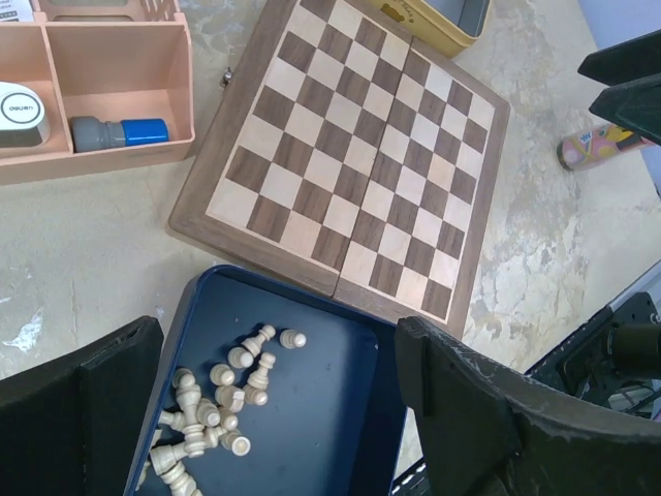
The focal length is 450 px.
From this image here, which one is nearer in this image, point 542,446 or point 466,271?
point 542,446

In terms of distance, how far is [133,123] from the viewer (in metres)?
0.314

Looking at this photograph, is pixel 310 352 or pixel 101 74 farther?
pixel 310 352

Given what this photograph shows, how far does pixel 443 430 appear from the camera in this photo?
4.26 inches

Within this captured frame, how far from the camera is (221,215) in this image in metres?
0.337

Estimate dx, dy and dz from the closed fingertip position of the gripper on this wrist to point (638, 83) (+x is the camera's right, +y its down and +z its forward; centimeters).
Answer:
(16.7, -10.7, 7.7)

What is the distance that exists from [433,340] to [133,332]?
8.3 centimetres

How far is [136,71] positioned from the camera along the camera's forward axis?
1.025 feet

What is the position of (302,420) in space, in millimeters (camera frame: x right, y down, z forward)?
(-24, 142, 364)

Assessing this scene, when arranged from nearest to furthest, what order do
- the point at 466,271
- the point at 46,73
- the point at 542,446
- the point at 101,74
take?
the point at 542,446 < the point at 46,73 < the point at 101,74 < the point at 466,271

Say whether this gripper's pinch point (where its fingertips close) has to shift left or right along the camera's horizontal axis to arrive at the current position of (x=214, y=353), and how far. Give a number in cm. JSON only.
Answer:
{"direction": "left", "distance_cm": 7.5}

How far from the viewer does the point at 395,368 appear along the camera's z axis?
373 mm

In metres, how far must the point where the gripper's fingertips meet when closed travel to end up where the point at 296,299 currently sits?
0.220

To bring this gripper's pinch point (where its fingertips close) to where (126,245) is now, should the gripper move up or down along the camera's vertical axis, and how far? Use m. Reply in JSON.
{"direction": "up", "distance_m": 0.028}

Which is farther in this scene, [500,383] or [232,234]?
[232,234]

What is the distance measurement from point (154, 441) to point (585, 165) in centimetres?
56.0

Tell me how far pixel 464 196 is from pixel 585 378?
0.863ft

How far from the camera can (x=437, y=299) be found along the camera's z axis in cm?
42.0

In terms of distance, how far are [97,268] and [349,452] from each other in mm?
254

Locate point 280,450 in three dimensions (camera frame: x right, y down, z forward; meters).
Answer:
(-0.041, 0.162, 0.352)

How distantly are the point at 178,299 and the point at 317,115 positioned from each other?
0.643 ft

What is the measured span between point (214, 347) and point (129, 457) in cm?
22.6

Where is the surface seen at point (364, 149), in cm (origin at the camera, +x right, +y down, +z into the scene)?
(3.0, -9.0, 40.7)

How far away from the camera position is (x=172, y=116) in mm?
351

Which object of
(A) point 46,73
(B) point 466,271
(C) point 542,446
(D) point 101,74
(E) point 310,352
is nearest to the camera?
(C) point 542,446

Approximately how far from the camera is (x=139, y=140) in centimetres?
31.4

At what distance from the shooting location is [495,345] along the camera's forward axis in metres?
0.478
